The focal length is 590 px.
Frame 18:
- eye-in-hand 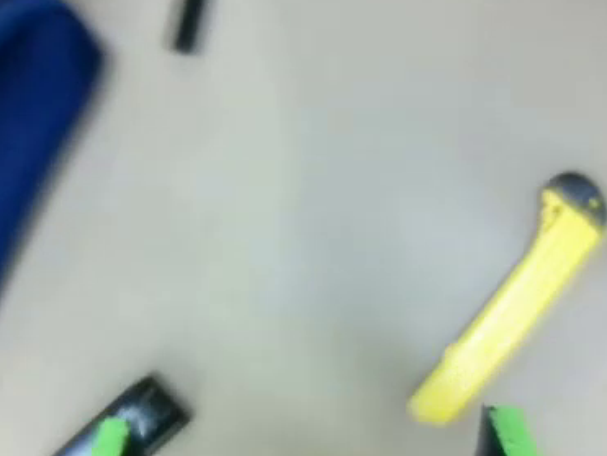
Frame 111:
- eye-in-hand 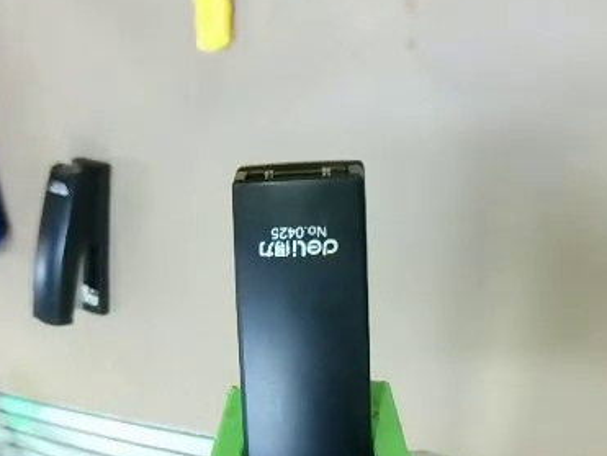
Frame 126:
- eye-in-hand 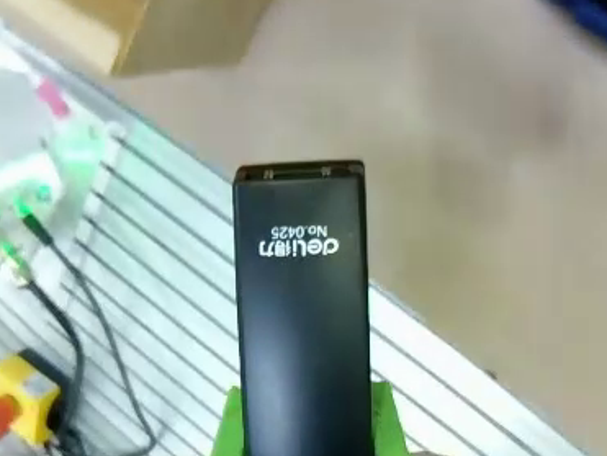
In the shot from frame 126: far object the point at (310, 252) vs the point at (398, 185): The point at (398, 185).
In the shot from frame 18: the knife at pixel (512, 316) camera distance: 11.0 inches.
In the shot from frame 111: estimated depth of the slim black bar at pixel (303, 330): 5.0 inches.
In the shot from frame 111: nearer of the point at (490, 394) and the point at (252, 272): The point at (252, 272).
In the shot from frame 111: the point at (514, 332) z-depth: 12.7 inches.
